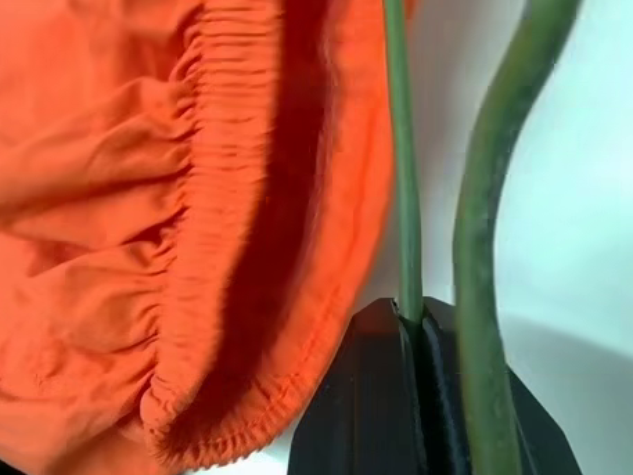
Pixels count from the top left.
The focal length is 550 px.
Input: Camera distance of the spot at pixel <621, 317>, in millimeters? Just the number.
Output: 121
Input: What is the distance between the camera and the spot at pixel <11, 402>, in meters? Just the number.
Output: 0.152
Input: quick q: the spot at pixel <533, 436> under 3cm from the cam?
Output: No.
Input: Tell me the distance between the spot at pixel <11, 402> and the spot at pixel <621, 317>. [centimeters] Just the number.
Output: 15.9
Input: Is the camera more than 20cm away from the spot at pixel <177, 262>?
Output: No.
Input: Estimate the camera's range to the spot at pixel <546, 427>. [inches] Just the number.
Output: 2.5
